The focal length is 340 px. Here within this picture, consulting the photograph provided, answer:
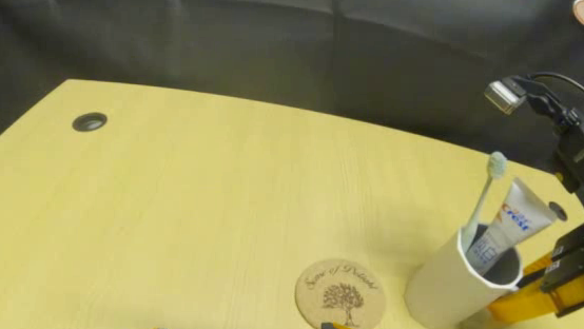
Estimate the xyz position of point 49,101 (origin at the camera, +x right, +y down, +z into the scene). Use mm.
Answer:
(-458, -150, 516)

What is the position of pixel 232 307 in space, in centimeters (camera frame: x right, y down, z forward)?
(-5.4, 15.3, 28.8)

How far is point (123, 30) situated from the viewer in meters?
0.654

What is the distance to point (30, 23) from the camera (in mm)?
635

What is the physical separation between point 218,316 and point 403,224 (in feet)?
0.905

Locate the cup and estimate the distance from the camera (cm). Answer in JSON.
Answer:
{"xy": [441, 293], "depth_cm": 28.4}

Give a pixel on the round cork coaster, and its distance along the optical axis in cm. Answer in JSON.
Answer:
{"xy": [341, 295], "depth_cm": 32.2}

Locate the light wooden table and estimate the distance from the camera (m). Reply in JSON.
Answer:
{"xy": [122, 227], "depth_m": 0.334}

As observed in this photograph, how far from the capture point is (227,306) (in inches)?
11.34

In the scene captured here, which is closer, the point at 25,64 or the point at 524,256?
the point at 524,256

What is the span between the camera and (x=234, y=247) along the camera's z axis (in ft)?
1.143

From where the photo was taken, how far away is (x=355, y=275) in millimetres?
348

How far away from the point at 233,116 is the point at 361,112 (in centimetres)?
28.9

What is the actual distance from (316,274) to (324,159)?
0.227 metres

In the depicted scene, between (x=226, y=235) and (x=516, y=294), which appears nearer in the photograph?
(x=516, y=294)

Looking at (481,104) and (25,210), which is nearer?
(25,210)

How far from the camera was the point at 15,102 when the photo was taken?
74.9 cm

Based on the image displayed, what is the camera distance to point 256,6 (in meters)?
0.624

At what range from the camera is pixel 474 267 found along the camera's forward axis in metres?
0.272

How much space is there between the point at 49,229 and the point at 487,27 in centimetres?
86.1
